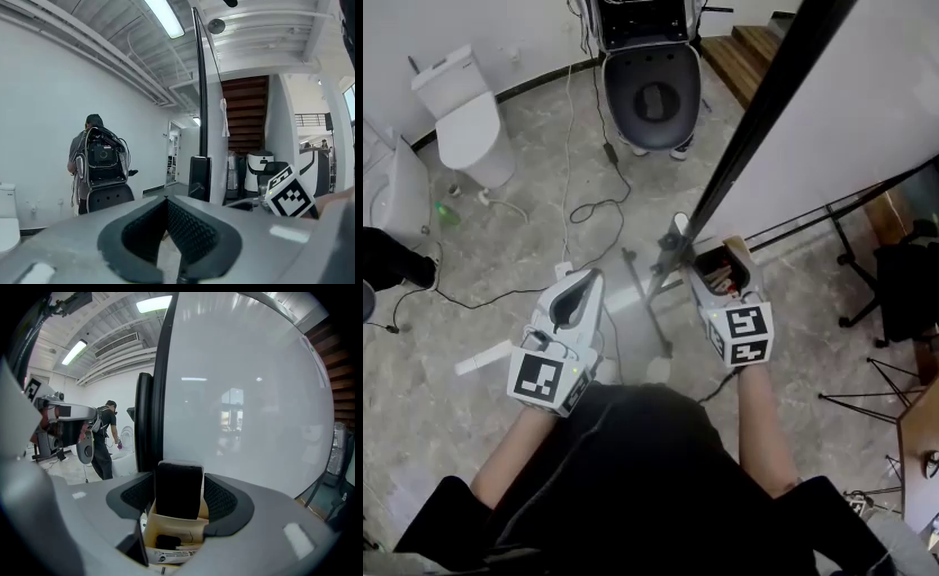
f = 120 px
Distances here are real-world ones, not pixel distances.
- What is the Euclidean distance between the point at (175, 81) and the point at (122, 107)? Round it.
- 1.3 m
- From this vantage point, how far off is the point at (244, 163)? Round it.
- 2.7 m
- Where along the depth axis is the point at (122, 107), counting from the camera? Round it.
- 2.1 m
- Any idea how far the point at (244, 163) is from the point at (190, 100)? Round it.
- 2.1 m
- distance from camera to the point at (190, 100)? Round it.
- 3.0 m
